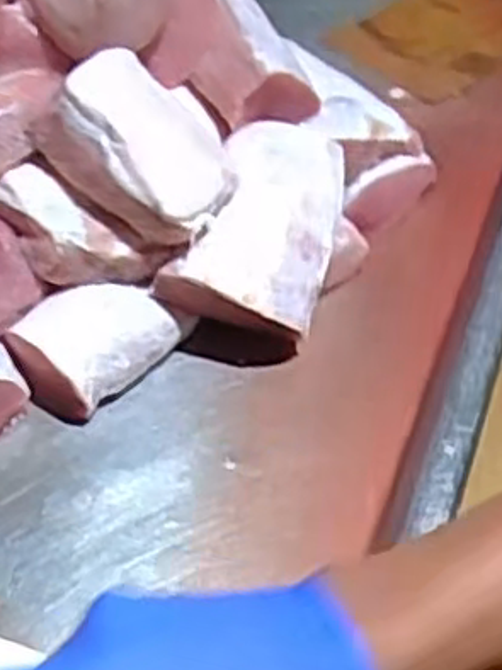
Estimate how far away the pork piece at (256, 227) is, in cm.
85.6
